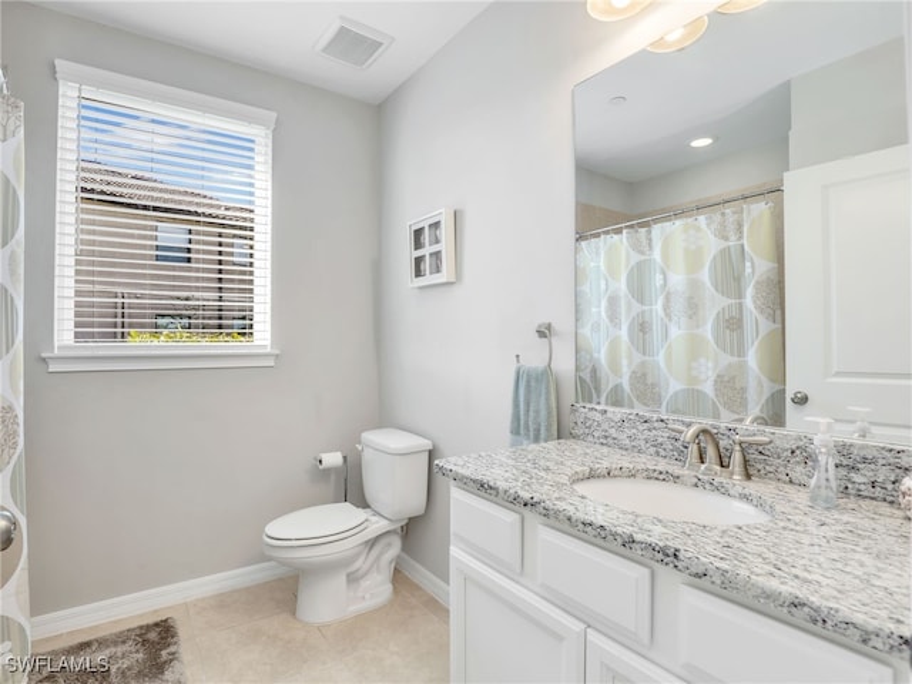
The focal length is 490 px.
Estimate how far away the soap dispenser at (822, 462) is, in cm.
96.9
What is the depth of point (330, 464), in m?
2.52
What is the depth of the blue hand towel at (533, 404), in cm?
168.6
